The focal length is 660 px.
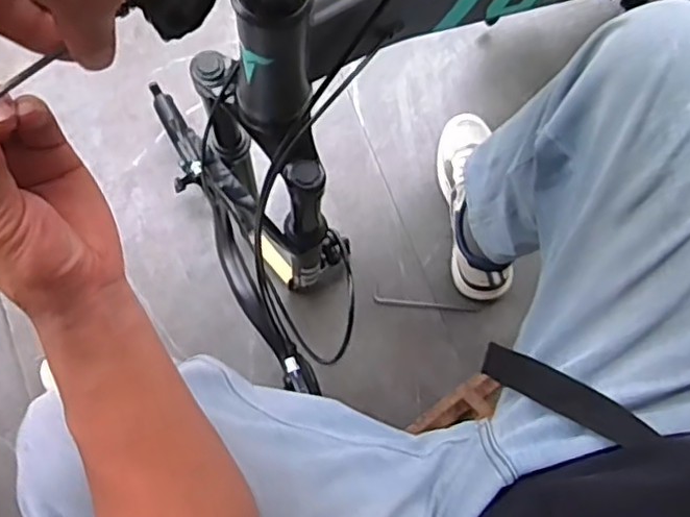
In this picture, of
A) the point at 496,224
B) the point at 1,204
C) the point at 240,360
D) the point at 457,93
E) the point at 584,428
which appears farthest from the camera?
the point at 457,93

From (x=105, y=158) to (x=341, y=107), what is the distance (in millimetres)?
370

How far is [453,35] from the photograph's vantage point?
1.08 metres

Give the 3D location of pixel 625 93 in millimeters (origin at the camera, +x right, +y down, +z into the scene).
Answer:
(219, -129, 522)

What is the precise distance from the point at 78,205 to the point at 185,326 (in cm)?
62.2

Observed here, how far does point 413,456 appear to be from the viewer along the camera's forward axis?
58.3cm

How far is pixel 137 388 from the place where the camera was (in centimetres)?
37.6

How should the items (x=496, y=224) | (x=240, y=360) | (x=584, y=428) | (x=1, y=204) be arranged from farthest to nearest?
(x=240, y=360) → (x=496, y=224) → (x=584, y=428) → (x=1, y=204)

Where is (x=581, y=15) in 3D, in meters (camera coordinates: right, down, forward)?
(0.388, -0.400, 1.098)

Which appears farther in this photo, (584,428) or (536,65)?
(536,65)

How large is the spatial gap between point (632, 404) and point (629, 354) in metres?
0.04

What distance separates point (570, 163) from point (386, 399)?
45.6cm

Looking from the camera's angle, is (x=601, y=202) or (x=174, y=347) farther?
(x=174, y=347)

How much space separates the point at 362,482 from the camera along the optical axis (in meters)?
0.53

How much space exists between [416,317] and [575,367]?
17.32 inches

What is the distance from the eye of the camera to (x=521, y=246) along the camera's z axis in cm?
79.8

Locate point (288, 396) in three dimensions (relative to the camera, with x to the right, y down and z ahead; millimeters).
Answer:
(-51, 125, 594)

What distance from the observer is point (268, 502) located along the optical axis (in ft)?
1.54

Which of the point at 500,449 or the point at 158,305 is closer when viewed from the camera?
the point at 500,449

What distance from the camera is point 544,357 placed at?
56.5 centimetres

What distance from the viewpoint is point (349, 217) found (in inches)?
39.00

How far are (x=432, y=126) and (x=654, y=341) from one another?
592 millimetres

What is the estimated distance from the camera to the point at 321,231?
0.68 m
